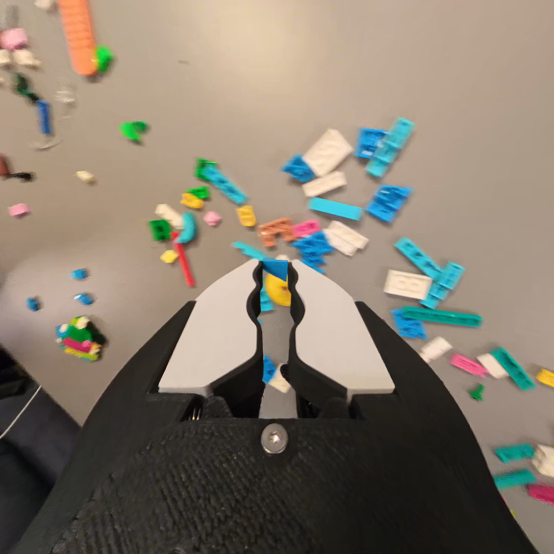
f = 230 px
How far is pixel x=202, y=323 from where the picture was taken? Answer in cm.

8.4 cm

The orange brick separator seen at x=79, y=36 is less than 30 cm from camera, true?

Yes

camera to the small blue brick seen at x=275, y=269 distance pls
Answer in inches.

5.7 in

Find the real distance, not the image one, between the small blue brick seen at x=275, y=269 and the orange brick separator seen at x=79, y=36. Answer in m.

0.216 m

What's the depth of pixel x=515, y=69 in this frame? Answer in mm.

122 mm

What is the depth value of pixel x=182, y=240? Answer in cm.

18.6 cm

